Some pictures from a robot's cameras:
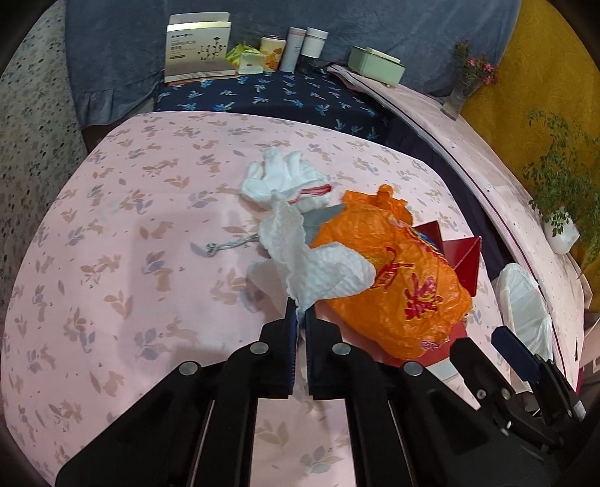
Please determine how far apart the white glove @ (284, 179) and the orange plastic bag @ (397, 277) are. Looks like 173 mm.
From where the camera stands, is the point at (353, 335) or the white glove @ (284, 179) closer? Going with the point at (353, 335).
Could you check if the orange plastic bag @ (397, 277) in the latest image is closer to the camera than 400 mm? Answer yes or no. Yes
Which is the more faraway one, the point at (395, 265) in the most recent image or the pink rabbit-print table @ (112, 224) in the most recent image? Looks like the pink rabbit-print table @ (112, 224) in the most recent image.
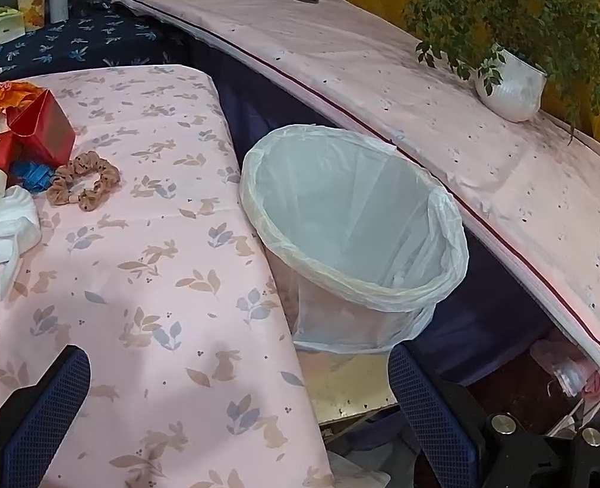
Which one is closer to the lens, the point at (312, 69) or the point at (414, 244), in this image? The point at (414, 244) is in front.
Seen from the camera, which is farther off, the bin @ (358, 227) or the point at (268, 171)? It's the bin @ (358, 227).
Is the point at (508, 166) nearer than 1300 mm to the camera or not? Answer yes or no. Yes
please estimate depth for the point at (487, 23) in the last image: Maybe 623 mm.
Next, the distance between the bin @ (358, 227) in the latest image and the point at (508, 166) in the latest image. Looks like 265 mm.
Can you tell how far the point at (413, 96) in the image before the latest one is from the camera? About 752 mm.
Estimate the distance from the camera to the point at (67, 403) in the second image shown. It's roughly 81 mm from the lens.
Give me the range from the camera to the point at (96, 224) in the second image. 296 mm.
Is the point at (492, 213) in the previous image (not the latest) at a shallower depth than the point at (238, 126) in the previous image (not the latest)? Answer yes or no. No
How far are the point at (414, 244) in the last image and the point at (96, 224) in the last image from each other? It comes to 362 mm.
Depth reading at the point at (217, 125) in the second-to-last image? Maybe 323 mm.
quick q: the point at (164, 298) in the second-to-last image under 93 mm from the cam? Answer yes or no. No
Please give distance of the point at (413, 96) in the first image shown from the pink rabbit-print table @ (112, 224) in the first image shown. Around 1074 mm, point to point.
